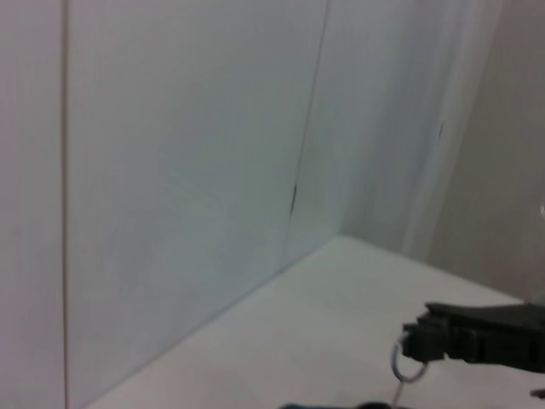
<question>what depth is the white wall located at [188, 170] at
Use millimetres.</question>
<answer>513 millimetres.</answer>
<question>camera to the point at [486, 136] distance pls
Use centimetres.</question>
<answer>162.6 centimetres.</answer>
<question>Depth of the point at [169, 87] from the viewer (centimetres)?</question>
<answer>45.0 centimetres.</answer>
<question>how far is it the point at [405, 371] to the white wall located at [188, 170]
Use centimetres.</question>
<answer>36.2 centimetres.</answer>
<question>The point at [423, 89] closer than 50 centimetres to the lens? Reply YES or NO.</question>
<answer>NO.</answer>
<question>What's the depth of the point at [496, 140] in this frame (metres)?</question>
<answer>1.620 metres.</answer>
